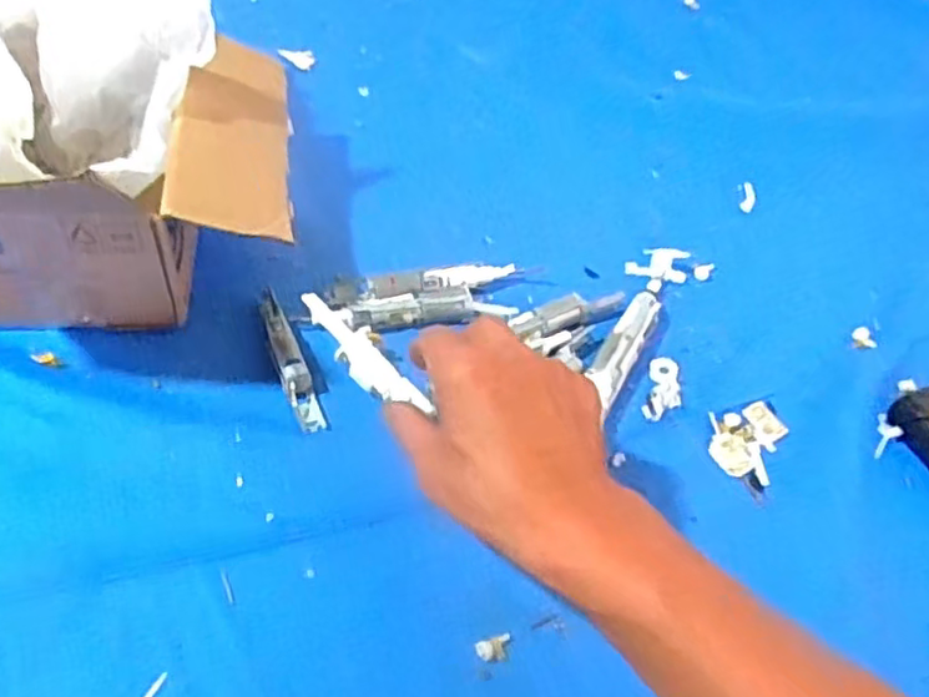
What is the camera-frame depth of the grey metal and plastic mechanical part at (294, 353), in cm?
51.0
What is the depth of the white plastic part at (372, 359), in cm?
49.8
